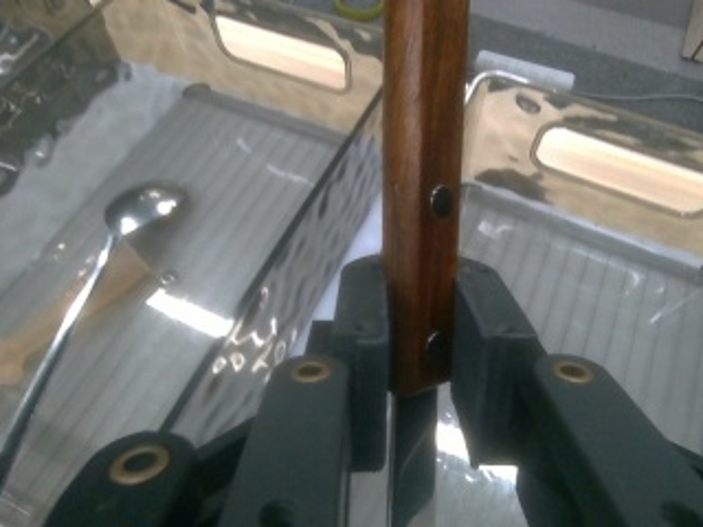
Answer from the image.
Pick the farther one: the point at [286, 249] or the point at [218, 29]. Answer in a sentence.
The point at [218, 29] is farther.

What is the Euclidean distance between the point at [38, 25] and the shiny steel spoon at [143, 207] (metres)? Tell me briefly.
Around 0.121 m.

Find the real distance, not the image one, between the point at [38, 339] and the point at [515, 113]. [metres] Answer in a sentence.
They're about 0.244 m apart.

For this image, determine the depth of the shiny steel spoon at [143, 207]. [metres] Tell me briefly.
About 0.251 m.

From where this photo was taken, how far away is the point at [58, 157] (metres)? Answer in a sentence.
It's 0.251 m away.

